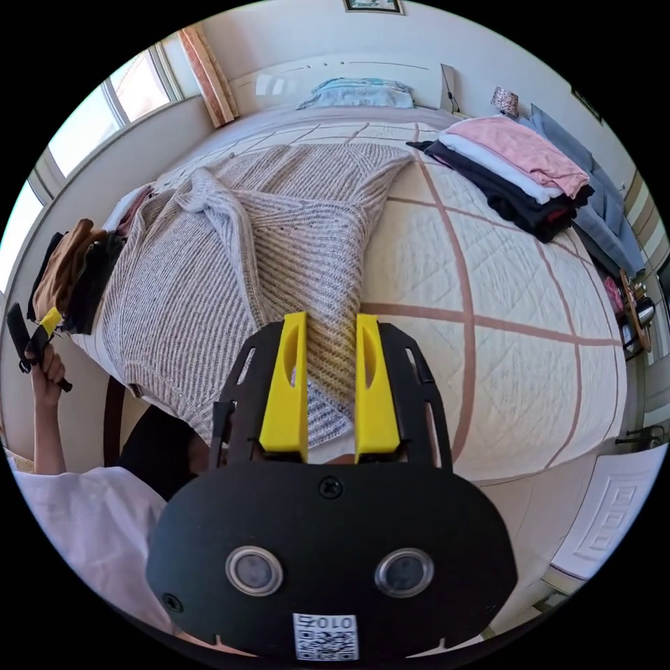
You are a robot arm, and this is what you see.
> In the actual world, pixel <384, 236> is how far from pixel <461, 340> in centimetres? A rough figure will do. Tell me briefly.
Looks like 14cm.
> Depth-wise, pixel <381, 437> or pixel <211, 356>: which comes first? Tell me briefly.
Looks like pixel <381, 437>.
> Distance of pixel <374, 410> from the lens in centimetres? A rough figure will do. Answer in a sentence.
It's about 7cm away.
> How far from the camera would you say pixel <461, 277> is in centimetres? A rough figure will do. Tell me briefly.
Close to 18cm.
